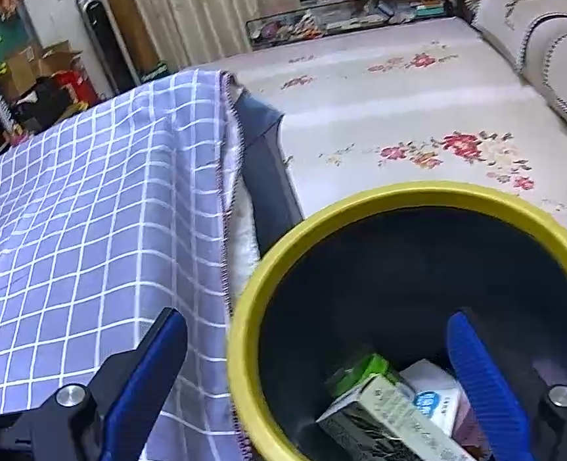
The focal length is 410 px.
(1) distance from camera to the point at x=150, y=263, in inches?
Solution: Its depth is about 9.7 inches.
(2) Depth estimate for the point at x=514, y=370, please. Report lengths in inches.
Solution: That's 3.1 inches.
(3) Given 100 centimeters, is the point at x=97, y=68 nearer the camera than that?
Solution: No
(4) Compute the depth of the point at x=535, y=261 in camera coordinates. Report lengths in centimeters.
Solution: Roughly 24.2 centimeters.
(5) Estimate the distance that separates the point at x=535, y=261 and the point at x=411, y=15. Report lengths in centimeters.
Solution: That's roughly 224.0 centimeters.
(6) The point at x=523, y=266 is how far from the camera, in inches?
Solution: 10.0 inches.
